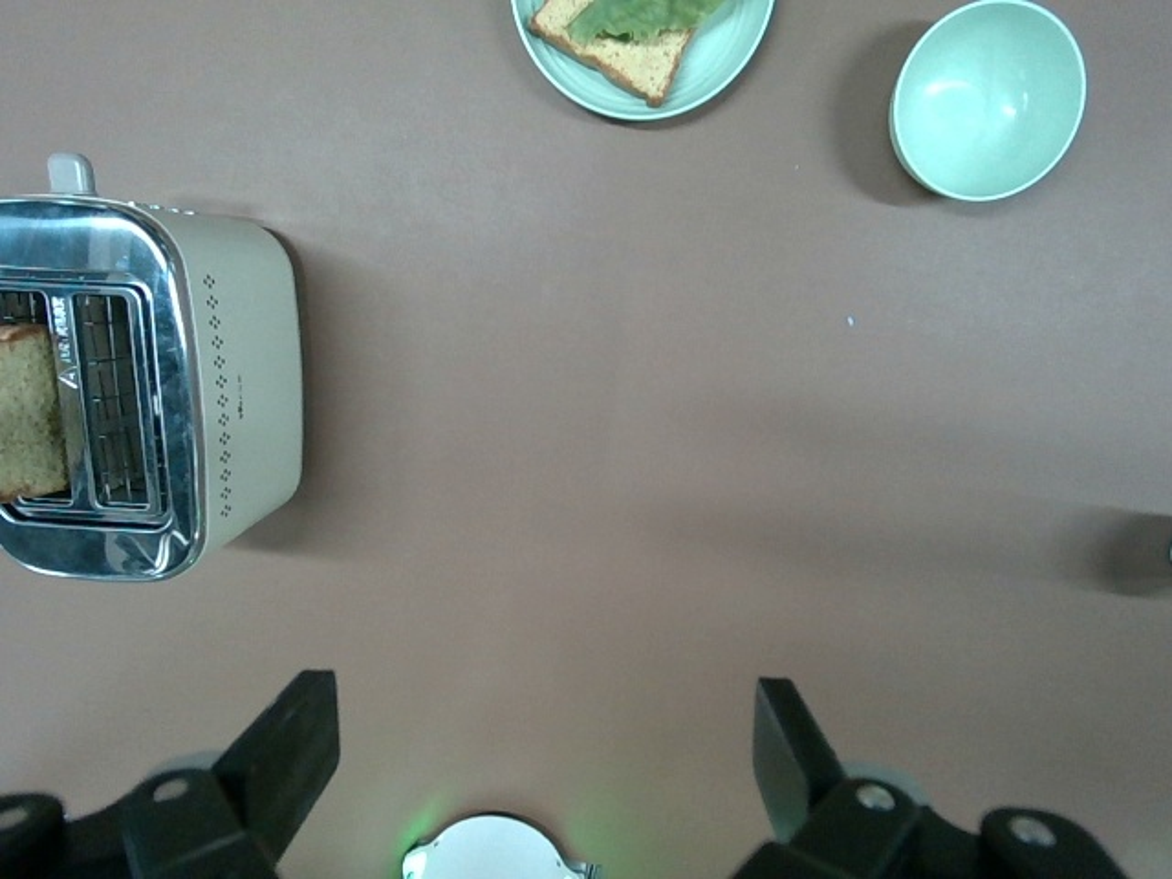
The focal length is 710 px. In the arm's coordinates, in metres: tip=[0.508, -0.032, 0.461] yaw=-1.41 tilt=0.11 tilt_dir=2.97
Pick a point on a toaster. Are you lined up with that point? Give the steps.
Toaster: at (165, 306)
Going straight down, the gripper lands at: (598, 417)
Error right in the picture: about -0.262 m
Error up in the picture: about 0.099 m
Picture right, in the arm's axes = (cos(yaw), sin(yaw)) = (cos(-1.41), sin(-1.41)) = (0.160, -0.987)
Picture up, in the arm's axes = (-sin(yaw), cos(yaw)) = (0.987, 0.160)
Move = error right * picture right + error up * picture up = -0.262 * (0.160, -0.987) + 0.099 * (0.987, 0.160) = (0.056, 0.274) m
Target = tip + move = (0.508, -0.032) + (0.056, 0.274) = (0.564, 0.242) m
Length of the move = sqrt(0.056^2 + 0.274^2) = 0.280 m
Lined up (within 0.02 m)? 0.280 >= 0.02, so no
